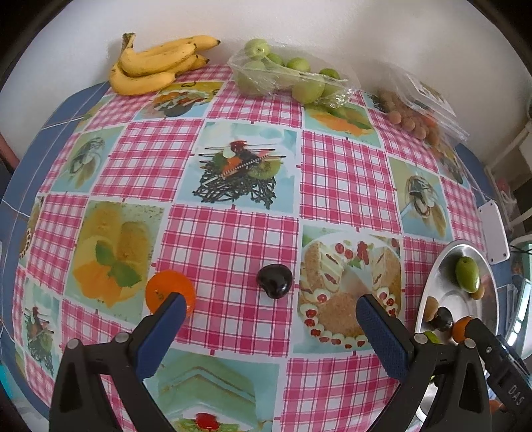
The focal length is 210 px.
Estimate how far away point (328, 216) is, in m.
0.19
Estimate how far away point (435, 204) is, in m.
0.22
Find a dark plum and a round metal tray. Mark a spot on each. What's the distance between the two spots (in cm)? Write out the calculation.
Dark plum: at (275, 281), depth ≈ 14.5 cm
Round metal tray: at (442, 266), depth ≈ 17.9 cm
Offset across the image ≈ 20.5 cm
Depth offset = 17.9 - 14.5 = 3.4 cm
Straight-line distance = sqrt(offset across the image^2 + depth offset^2) = sqrt(20.5^2 + 3.4^2) = 20.8 cm
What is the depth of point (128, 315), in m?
0.14
